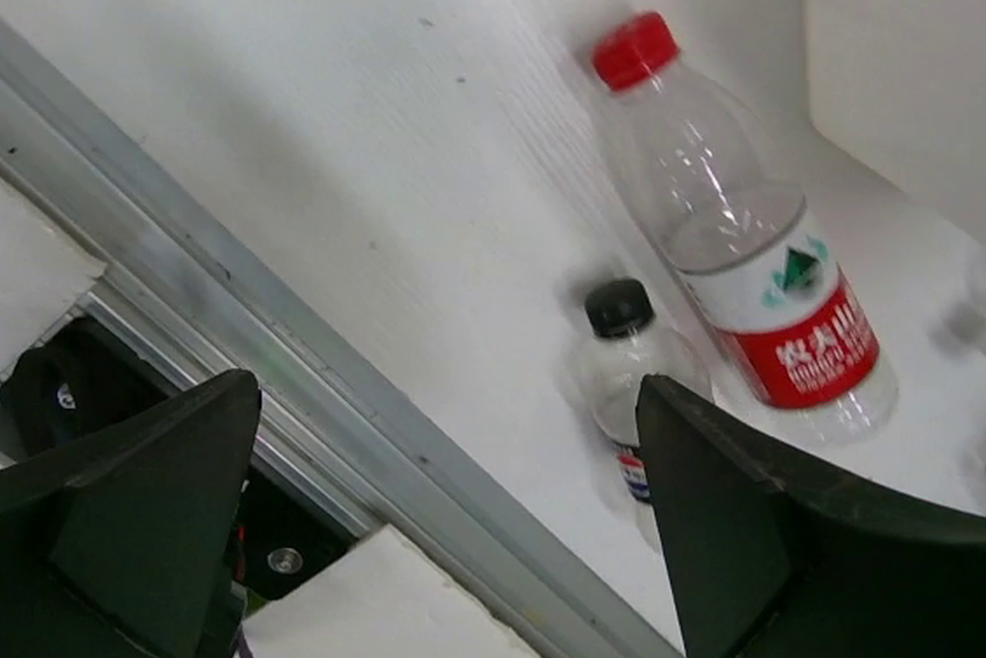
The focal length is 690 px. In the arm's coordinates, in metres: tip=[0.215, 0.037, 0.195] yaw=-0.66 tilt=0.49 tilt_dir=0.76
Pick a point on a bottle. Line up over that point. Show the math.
Bottle: pixel (739, 234)
Going straight down, the gripper lands at: (428, 187)
Offset right in the picture ≈ 0.128 m
Offset up in the picture ≈ -0.010 m
Picture right, in the arm's axes = (cos(yaw), sin(yaw)) = (cos(-0.66), sin(-0.66)) = (0.790, -0.613)
Picture up, in the arm's axes = (-sin(yaw), cos(yaw)) = (0.613, 0.790)
Move = offset right × picture right + offset up × picture up = 0.128 × (0.790, -0.613) + (-0.010) × (0.613, 0.790) = (0.095, -0.086) m
Goal = tip + move = (0.215, 0.037) + (0.095, -0.086) = (0.310, -0.049) m
Length of the move = √(0.095² + (-0.086)²) = 0.128 m
Already lined up (within 0.02 m)? 0.128 ≥ 0.02, so no
